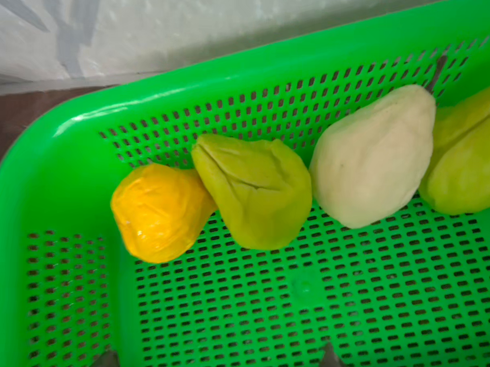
If the wrist rolled 180 degrees so the camera is upside down, would the yellow-green pear at <486, 146> show up to the right or left of the orange-yellow pear at <160, 212>? left
In pixel coordinates, is x of the yellow-green pear at <486, 146> minus x of the cream pear at <373, 161> positive or negative? positive
From the camera's view, is it untrue that the green pear at <256, 192> is not to the left of the orange-yellow pear at <160, 212>? no
From the camera, which is not to the right of the other, the green pear at <256, 192> or the cream pear at <373, 161>? the green pear
